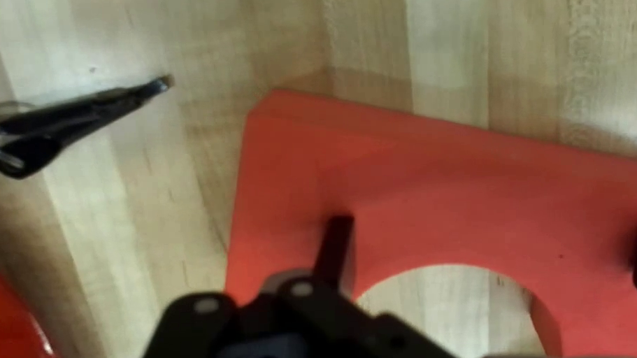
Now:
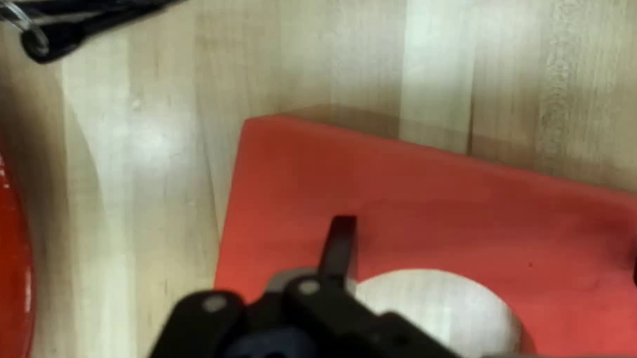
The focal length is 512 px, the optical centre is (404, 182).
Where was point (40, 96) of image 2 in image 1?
[27, 209]
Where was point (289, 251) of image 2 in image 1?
hidden
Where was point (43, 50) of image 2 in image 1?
[19, 167]
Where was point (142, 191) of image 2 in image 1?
[162, 283]
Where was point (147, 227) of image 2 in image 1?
hidden
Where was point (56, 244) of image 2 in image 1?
[86, 343]
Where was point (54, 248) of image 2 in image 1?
[85, 347]
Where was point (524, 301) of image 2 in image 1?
[565, 352]
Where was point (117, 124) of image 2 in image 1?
[119, 225]
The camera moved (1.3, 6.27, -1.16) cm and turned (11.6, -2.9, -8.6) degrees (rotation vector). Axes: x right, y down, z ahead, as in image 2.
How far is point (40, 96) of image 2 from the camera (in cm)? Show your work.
Same point in image 1: (27, 209)
Lens distortion: small
Without the rotation = (27, 209) rotated by (-11.6, 2.9, 8.6) degrees = (51, 257)
Disparity in y = 257 - 96 = 161 px
Pixels from centre = 257 - 182 = 75 px
Depth = (focal length * move down - pixels from centre * move ahead) / disparity = (512 * 6.27 - 75 * (-1.16)) / 161 = (3210.24 - (-87)) / 161 = 3297.24 / 161 = 20.5 cm
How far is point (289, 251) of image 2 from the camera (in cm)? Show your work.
Same point in image 1: hidden, so can't triangulate
Depth by eye ≈ 17.1 cm
